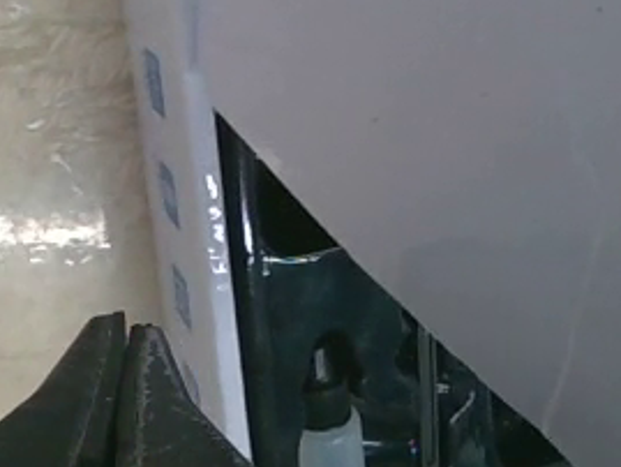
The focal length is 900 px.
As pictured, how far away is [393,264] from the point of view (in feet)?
0.443

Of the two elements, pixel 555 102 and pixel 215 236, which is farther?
pixel 215 236

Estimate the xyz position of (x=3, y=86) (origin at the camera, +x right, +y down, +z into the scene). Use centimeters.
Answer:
(-8.2, -3.9, 23.0)

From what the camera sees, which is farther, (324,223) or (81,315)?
(81,315)

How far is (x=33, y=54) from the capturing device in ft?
0.757

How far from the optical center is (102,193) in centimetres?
25.2

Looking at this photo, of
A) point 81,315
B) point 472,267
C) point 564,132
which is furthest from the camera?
point 81,315

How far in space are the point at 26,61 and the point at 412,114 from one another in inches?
5.65

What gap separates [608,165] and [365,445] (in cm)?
16.4

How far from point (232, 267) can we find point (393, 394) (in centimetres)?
6.0

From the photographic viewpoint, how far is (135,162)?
0.831 ft

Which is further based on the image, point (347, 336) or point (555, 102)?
point (347, 336)

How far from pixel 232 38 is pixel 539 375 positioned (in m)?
0.093

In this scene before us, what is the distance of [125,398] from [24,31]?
151 millimetres

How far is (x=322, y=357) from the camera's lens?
227 mm

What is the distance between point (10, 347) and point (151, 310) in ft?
0.142

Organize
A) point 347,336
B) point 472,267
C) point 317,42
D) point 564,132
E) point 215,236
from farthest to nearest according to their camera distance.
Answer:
point 347,336 → point 215,236 → point 317,42 → point 472,267 → point 564,132

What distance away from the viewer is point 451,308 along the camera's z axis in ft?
0.404

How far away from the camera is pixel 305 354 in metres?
0.225

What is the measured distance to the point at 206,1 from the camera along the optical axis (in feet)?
0.590

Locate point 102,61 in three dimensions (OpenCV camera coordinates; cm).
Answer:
(-5.7, -4.7, 24.0)

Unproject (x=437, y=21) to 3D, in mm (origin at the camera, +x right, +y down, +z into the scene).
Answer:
(15, -26, 111)

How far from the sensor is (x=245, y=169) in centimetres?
20.1
